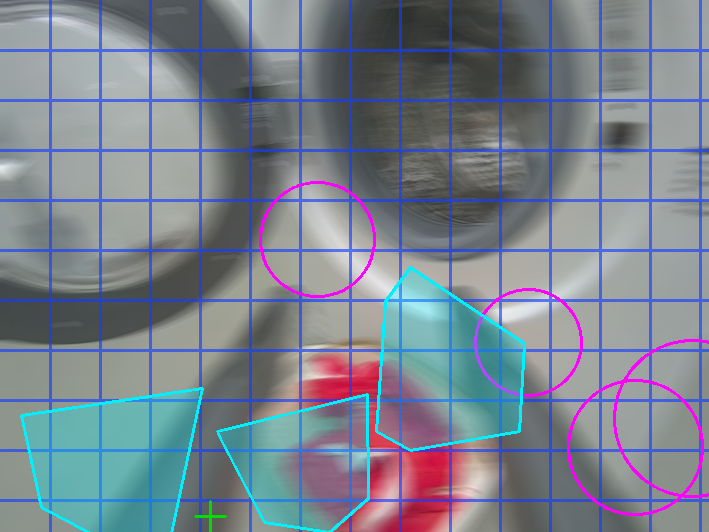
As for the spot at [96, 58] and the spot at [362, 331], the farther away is the spot at [362, 331].
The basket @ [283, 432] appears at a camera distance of 50.1 centimeters.
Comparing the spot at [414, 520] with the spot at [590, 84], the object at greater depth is the spot at [414, 520].
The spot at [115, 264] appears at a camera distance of 41.0 centimeters.
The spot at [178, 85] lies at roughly 38.1 centimeters from the camera.
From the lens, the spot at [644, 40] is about 22.1 centimeters away.
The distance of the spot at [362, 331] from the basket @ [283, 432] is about 17.7 centimeters.
